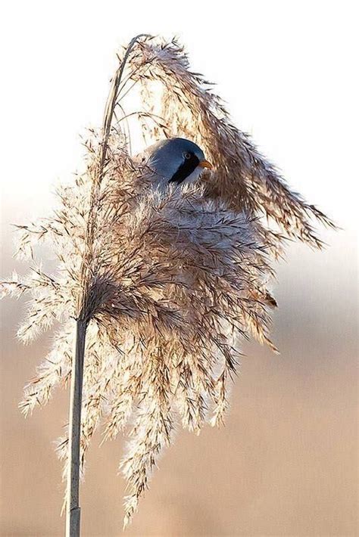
> What's the range from the camera to the small bird perched on reed at pixel (x=175, y=161)? In meters, please. Roughly is fine.
0.56
